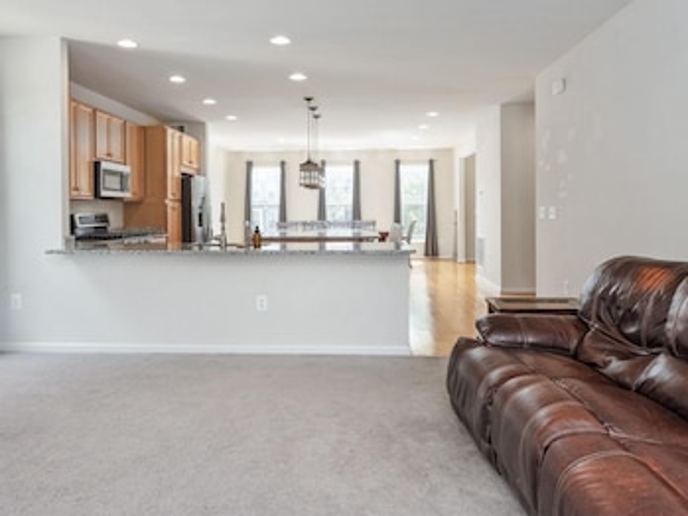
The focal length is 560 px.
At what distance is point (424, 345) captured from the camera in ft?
16.4

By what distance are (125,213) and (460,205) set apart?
6828 mm

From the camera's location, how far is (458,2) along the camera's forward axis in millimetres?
3580

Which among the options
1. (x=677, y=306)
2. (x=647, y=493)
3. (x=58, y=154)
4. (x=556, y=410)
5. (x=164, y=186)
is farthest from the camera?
(x=164, y=186)

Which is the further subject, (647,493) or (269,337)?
(269,337)

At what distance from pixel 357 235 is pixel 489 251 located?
207 cm

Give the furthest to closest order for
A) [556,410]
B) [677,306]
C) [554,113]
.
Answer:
[554,113], [677,306], [556,410]

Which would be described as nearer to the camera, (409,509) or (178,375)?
(409,509)

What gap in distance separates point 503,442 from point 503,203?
5609mm

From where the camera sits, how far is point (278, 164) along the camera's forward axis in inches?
489

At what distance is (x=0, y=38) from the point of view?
13.7 ft

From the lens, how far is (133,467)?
2.61m

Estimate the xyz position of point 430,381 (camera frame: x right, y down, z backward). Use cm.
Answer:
(58, 82, -399)

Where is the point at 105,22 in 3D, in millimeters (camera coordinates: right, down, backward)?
(-1758, -1735, -3805)

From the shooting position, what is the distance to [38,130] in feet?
14.1

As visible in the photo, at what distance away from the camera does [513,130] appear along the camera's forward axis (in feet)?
24.3

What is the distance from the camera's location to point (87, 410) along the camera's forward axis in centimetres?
330

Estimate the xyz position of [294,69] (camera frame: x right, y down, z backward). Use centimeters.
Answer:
(-49, -185, -524)

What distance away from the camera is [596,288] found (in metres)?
3.18

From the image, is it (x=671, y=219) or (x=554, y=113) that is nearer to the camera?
(x=671, y=219)

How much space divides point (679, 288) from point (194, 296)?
343 centimetres

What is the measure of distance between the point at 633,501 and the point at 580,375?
3.99ft

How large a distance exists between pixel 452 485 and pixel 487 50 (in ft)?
11.7
